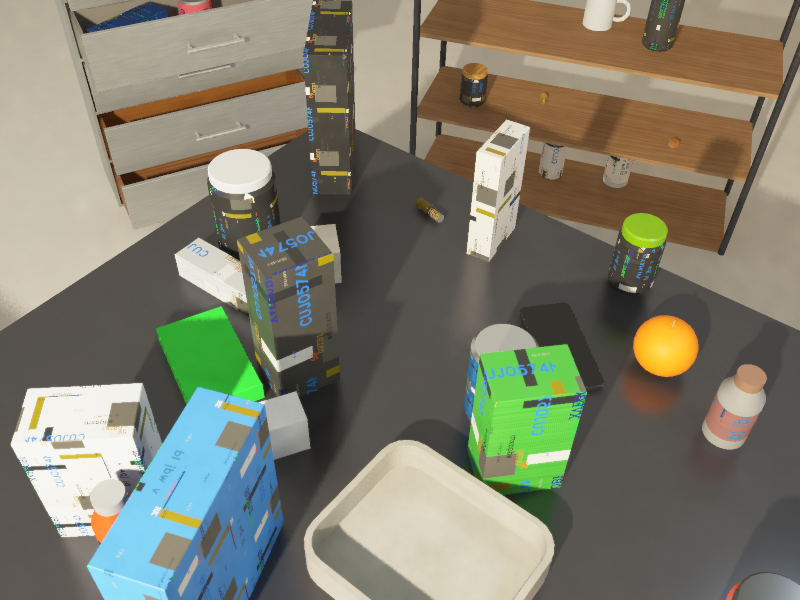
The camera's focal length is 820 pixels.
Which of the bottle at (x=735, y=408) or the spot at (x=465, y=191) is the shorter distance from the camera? Between the spot at (x=465, y=191) and the bottle at (x=735, y=408), the nearer to the camera turns out to be the bottle at (x=735, y=408).
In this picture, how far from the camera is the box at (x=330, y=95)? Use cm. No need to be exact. The depth of the box at (x=330, y=95) is 112 cm.
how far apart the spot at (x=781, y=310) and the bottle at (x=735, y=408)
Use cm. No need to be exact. The 3D distance between the spot at (x=781, y=310) and the bottle at (x=735, y=408) comes to 123 cm.
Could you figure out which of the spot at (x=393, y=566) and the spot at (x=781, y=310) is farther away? Between the spot at (x=393, y=566) and the spot at (x=781, y=310), the one lying at greater depth is the spot at (x=781, y=310).
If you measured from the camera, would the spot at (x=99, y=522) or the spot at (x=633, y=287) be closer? Looking at the spot at (x=99, y=522) and the spot at (x=633, y=287), the camera sits closer to the spot at (x=99, y=522).
